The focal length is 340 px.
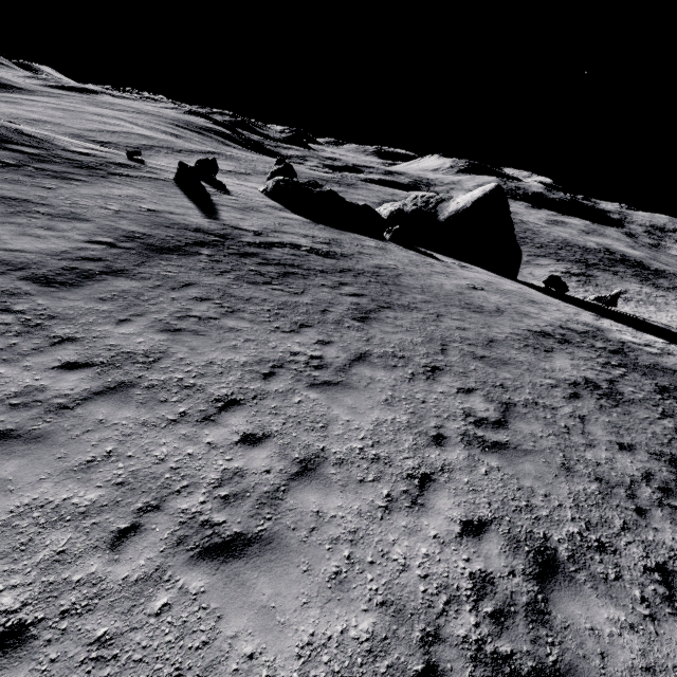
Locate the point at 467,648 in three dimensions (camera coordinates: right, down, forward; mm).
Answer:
(1597, 3859, 4207)

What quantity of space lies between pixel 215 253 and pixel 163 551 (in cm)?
1160

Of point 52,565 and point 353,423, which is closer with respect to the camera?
point 52,565

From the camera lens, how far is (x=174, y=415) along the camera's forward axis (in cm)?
641

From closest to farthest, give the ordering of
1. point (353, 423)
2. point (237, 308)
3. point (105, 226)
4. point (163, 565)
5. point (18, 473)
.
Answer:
1. point (163, 565)
2. point (18, 473)
3. point (353, 423)
4. point (237, 308)
5. point (105, 226)

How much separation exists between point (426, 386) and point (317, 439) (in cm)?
372

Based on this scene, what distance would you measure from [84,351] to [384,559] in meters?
7.30

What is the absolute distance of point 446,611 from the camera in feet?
14.8

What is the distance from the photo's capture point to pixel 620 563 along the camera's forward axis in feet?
18.7

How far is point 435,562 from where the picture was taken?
199 inches

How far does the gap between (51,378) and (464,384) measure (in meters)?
9.59

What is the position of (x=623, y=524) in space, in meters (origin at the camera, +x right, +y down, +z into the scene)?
(5.42, 3.53, 6.44)

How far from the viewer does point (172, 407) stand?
6.57 m

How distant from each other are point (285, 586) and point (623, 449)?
29.1 ft

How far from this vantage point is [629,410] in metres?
10.1

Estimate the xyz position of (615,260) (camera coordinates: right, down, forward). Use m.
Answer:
(53.12, -14.93, 65.00)

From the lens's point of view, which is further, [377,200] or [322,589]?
[377,200]

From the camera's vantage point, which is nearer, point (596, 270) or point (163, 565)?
point (163, 565)

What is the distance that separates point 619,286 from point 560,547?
6212 centimetres

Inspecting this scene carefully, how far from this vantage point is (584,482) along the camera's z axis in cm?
718

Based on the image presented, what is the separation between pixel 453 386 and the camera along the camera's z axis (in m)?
9.29

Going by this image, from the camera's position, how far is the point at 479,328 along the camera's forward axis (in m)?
13.1

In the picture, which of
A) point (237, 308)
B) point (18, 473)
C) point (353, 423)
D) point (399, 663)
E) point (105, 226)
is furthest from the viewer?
point (105, 226)
